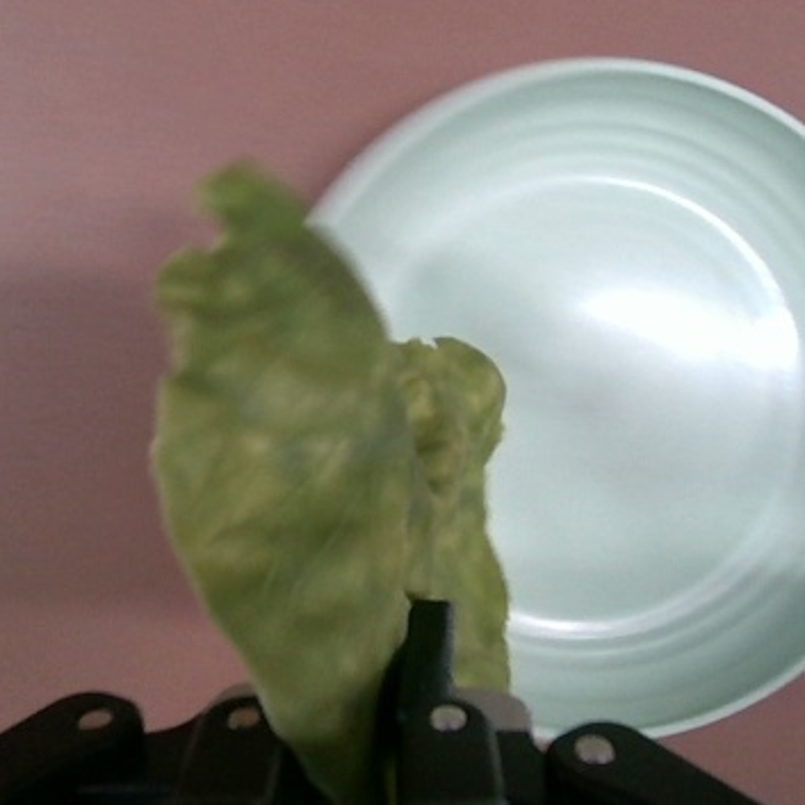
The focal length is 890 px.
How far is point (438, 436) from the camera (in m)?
0.155
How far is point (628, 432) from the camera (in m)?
0.259
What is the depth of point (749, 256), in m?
0.266
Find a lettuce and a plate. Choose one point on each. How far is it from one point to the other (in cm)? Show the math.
Lettuce: pixel (322, 448), depth ≈ 12.7 cm
Plate: pixel (692, 299), depth ≈ 26.2 cm
Offset in the image plane ≈ 9.4 cm
Depth offset = 26.2 - 12.7 = 13.5 cm
Total distance = sqrt(offset in the image plane^2 + depth offset^2) = sqrt(9.4^2 + 13.5^2) = 16.5 cm
